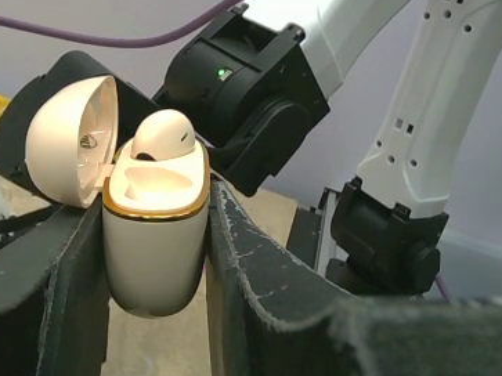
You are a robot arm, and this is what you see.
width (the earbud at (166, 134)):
1.4 centimetres
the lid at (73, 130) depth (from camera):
10.5 centimetres
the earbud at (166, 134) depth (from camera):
12.8 centimetres
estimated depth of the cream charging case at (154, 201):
10.9 centimetres
